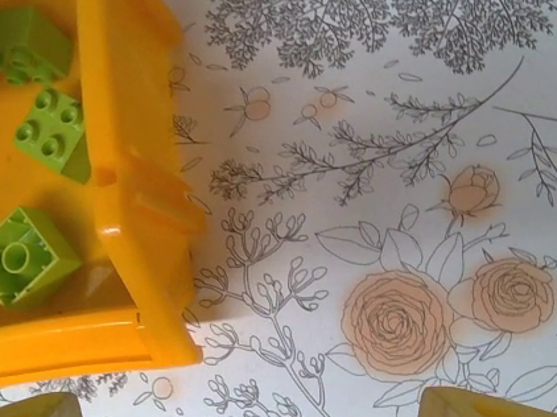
> so is the green lego at [24, 260] within 0.3 m of the fingertips in a straight line or what? Write 1 for yes and 0 for no.
1
> Is the gap between the gripper fingertips and the small green brick at [19, 42] larger than 0.4 m, measured in a straight line? Write 1 for yes and 0 for no.
0
